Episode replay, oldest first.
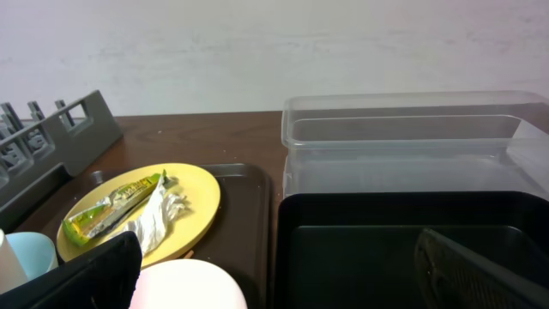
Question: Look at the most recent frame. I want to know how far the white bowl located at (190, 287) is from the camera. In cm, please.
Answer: 23.3

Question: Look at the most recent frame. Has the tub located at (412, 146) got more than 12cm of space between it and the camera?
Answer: yes

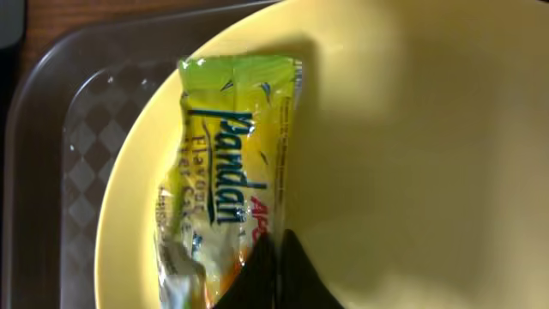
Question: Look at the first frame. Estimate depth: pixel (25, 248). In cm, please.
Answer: 26.6

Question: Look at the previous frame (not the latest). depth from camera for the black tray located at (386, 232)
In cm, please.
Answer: 30.3

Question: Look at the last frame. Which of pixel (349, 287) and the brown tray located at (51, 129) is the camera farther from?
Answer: brown tray located at (51, 129)

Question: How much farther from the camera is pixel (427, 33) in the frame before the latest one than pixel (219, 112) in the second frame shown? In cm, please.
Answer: 42.2

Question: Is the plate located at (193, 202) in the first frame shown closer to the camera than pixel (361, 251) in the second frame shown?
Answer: no

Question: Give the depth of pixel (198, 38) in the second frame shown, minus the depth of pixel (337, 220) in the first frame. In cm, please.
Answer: -19.8

